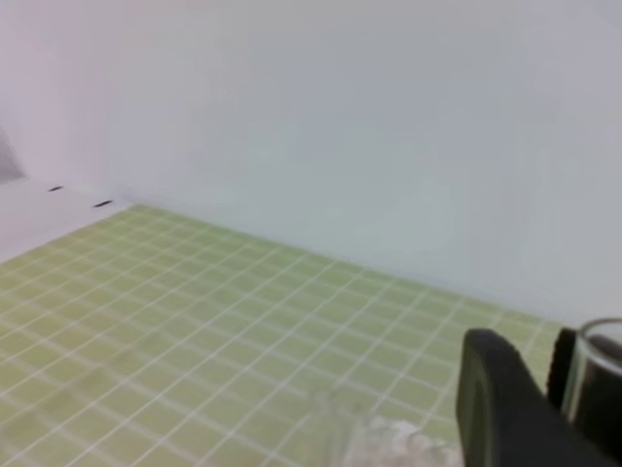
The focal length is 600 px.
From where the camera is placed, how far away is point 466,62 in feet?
2.115

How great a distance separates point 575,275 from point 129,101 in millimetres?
694

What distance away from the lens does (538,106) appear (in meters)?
0.623

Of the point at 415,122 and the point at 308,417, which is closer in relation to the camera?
the point at 308,417

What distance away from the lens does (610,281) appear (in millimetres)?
652

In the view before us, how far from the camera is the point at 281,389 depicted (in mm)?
586

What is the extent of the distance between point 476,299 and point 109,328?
440mm

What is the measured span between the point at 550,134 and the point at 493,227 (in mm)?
125

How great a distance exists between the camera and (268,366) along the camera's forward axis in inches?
24.41

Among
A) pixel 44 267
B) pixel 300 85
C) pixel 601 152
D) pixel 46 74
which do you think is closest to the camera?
pixel 601 152

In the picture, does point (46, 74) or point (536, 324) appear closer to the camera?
point (536, 324)

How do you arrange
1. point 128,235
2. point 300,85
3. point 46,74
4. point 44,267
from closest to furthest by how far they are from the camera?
point 300,85 → point 44,267 → point 128,235 → point 46,74

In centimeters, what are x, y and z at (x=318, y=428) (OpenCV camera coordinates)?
(0.7, 17.5, 53.6)

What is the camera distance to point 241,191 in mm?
898

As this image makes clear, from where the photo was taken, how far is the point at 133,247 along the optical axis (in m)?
0.888

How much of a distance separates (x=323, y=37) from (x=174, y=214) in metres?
0.418

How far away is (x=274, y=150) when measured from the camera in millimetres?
833

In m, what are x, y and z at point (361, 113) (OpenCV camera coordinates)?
(0.061, -0.146, 0.737)

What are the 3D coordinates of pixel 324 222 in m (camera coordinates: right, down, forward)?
(0.019, -0.015, 0.832)

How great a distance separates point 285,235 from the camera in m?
0.881

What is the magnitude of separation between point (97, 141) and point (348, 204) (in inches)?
19.62

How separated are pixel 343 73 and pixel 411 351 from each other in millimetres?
337

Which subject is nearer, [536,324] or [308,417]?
[308,417]
